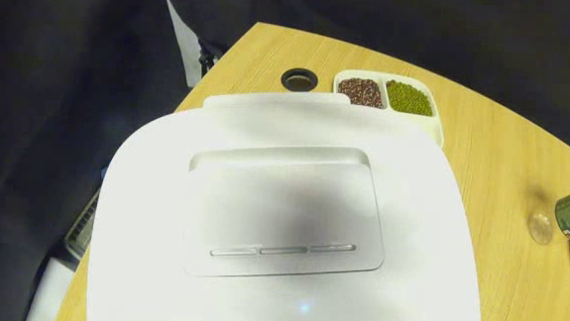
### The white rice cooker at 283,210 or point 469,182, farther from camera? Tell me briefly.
Point 469,182 is deeper.

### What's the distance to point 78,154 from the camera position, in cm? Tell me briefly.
Somewhere near 77.8 cm.

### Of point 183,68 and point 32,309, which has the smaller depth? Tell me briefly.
Point 32,309 is closest.

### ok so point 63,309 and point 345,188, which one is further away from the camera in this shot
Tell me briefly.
point 63,309

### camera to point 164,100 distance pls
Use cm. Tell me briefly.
Point 164,100 sits about 114.4 cm away.

